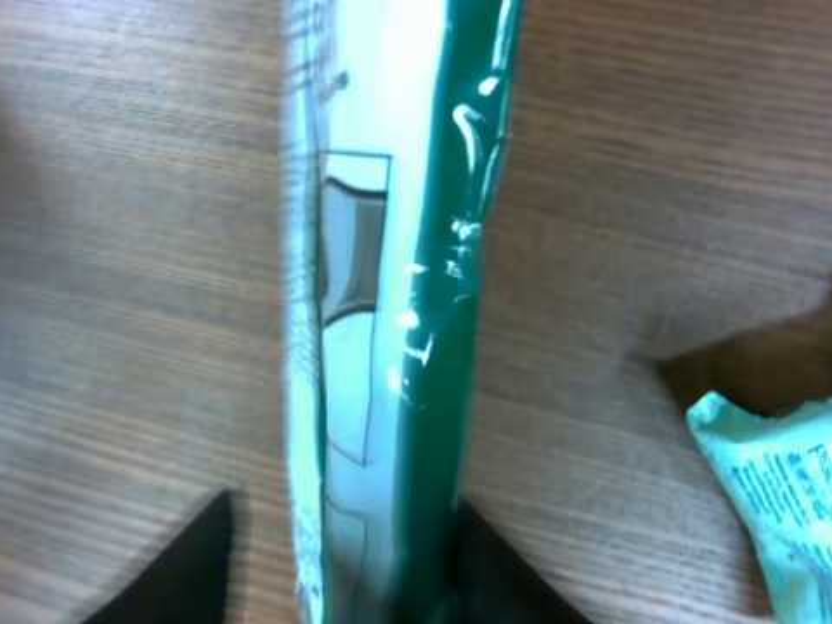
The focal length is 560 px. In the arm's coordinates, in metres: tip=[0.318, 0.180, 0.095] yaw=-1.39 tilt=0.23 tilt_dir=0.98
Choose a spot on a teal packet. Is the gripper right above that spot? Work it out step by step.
Teal packet: pixel (806, 465)
Going straight down, the gripper lands at: (392, 330)
Offset right in the image ~ 0.116 m
Offset up in the image ~ -0.021 m
Image right, in the arm's axes = (cos(yaw), sin(yaw)) = (cos(-1.39), sin(-1.39)) = (0.180, -0.984)
Image up, in the arm's axes = (-sin(yaw), cos(yaw)) = (0.984, 0.180)
Move = offset right * image right + offset up * image up = 0.116 * (0.180, -0.984) + (-0.021) * (0.984, 0.180) = (0.000, -0.118) m
New position = tip + move = (0.318, 0.180) + (0.000, -0.118) = (0.318, 0.062) m
Length of the move = sqrt(0.000**2 + (-0.118)**2) = 0.118 m
Lined up (within 0.02 m)? 0.118 >= 0.02, so no
